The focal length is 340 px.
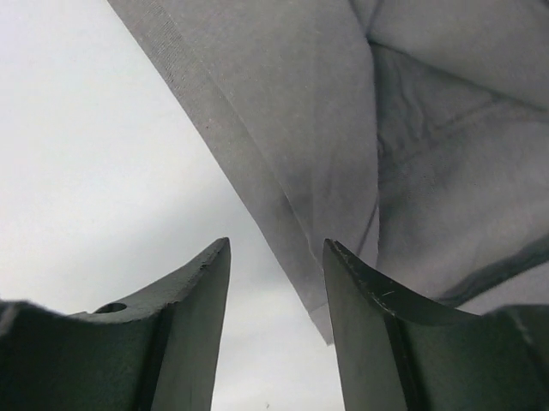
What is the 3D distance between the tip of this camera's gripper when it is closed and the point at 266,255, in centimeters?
7.1

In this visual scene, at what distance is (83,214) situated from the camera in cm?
22.7

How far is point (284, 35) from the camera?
0.159 m

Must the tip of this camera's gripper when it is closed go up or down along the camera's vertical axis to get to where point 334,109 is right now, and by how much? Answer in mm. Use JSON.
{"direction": "up", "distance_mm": 61}

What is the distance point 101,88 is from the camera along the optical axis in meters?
0.201

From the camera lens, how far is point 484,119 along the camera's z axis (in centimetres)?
16.2

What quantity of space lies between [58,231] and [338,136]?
0.668 ft

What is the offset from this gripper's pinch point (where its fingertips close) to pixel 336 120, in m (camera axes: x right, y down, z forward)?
(0.031, -0.056, 0.013)

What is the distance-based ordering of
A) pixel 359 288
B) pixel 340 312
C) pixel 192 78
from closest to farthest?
pixel 359 288, pixel 340 312, pixel 192 78

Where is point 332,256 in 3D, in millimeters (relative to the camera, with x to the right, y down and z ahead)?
(22, 21, 127)

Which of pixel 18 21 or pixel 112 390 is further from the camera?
pixel 18 21

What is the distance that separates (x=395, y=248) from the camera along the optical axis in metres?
0.194

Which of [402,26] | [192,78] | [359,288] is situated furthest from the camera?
[192,78]

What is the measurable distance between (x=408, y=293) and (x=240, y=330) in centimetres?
17.9

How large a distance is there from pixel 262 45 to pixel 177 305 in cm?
13.4

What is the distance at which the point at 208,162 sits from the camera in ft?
0.673

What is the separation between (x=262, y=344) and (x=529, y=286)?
0.564ft

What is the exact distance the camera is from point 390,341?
6.1cm

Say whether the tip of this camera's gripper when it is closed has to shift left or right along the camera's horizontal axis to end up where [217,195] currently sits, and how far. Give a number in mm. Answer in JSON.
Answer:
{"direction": "left", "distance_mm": 35}

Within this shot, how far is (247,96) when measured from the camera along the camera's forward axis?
172 mm

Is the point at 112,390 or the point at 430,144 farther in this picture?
the point at 430,144

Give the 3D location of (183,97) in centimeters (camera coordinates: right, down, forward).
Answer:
(-5.3, -6.0, 19.4)

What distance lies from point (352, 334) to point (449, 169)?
0.121 metres

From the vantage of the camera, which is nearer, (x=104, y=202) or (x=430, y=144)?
(x=430, y=144)

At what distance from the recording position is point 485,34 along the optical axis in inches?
5.81

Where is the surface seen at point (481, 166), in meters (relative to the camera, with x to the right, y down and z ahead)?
(0.107, -0.018, 0.171)
